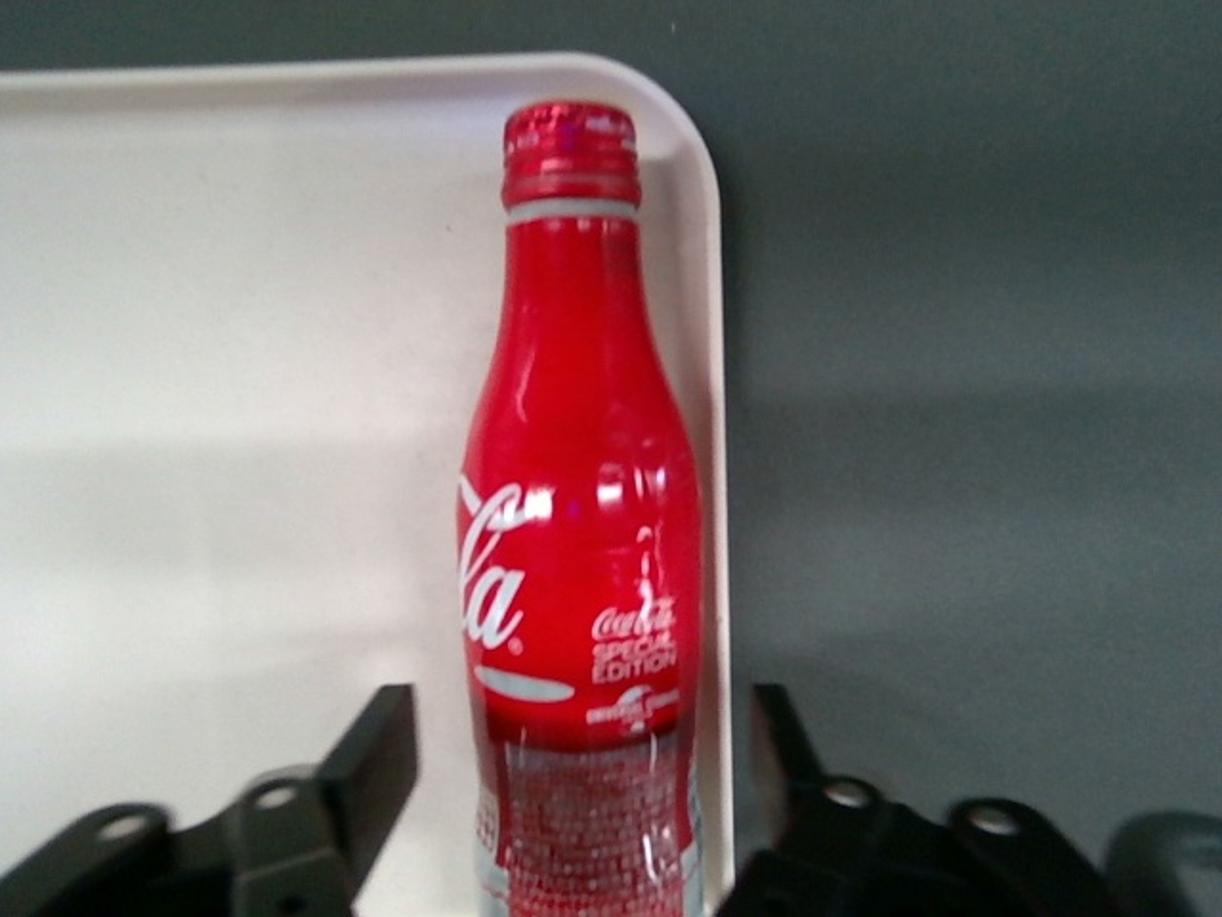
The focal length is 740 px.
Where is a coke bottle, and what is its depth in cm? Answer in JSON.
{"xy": [579, 495], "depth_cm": 14.0}
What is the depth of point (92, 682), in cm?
19.3
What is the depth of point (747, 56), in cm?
18.3
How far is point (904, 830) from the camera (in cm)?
10.0
